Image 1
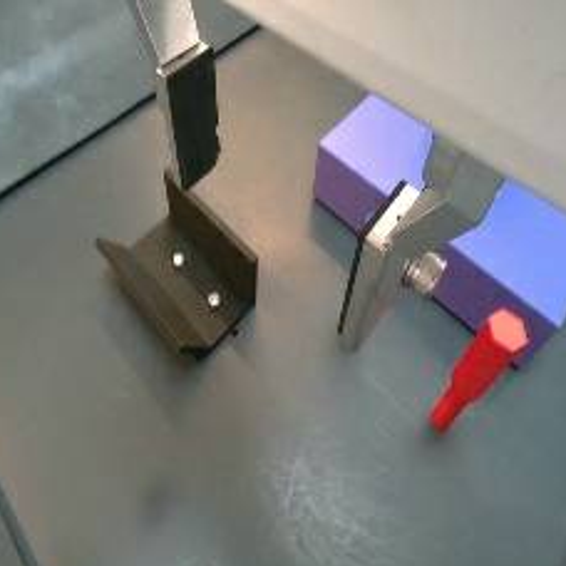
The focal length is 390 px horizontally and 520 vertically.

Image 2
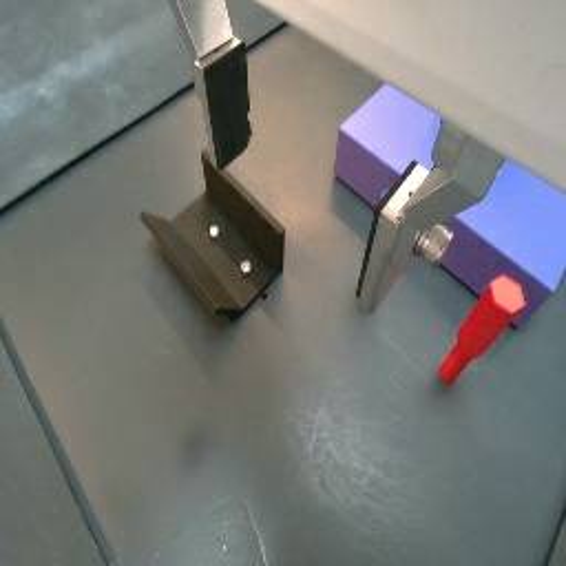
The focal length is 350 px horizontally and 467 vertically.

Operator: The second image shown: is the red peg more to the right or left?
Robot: right
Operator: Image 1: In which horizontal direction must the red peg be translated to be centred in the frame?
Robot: left
